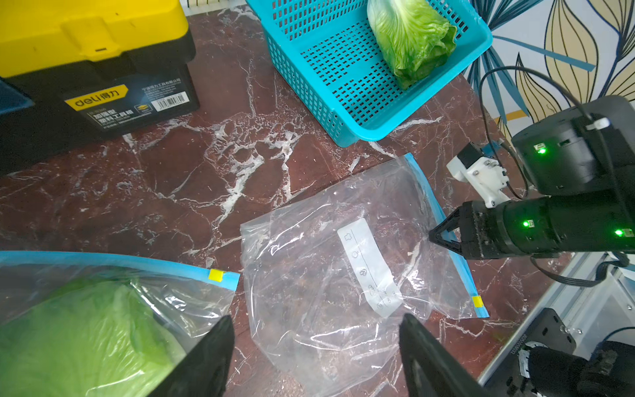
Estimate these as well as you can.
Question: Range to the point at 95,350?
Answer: 7.1 in

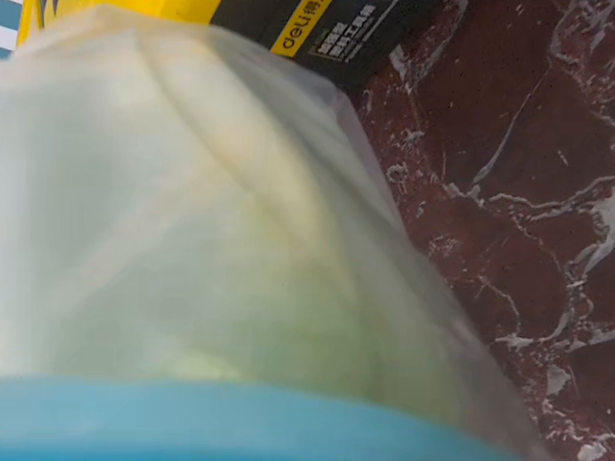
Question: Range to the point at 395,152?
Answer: 14.0 in

